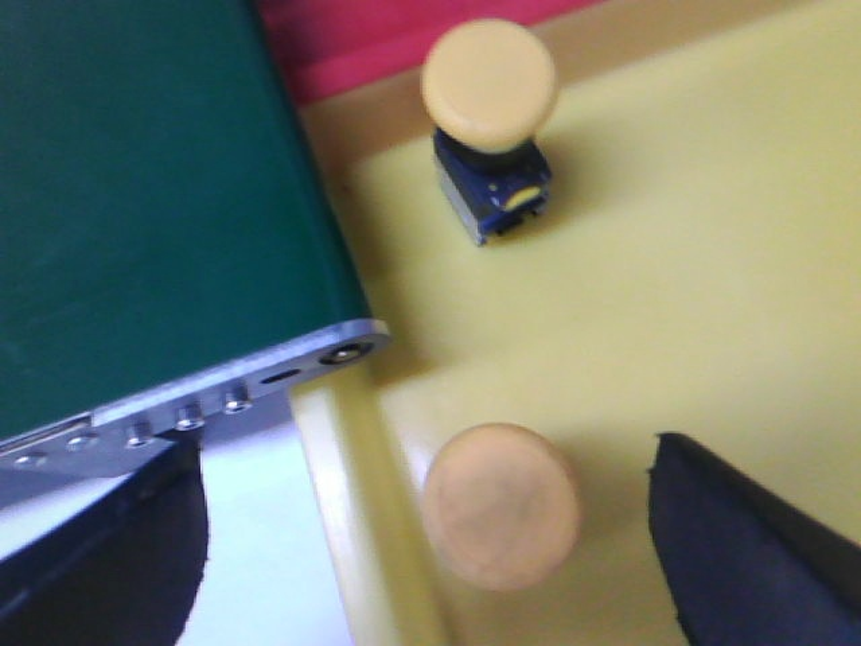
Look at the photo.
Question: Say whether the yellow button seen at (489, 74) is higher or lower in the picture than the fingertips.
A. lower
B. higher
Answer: B

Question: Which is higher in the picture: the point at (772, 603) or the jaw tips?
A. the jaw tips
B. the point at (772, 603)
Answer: A

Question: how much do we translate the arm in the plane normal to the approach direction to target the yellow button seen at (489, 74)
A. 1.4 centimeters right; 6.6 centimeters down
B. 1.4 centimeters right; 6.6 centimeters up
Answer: B

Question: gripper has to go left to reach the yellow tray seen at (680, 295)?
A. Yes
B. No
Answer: B

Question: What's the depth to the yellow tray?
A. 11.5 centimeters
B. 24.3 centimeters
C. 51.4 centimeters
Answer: B

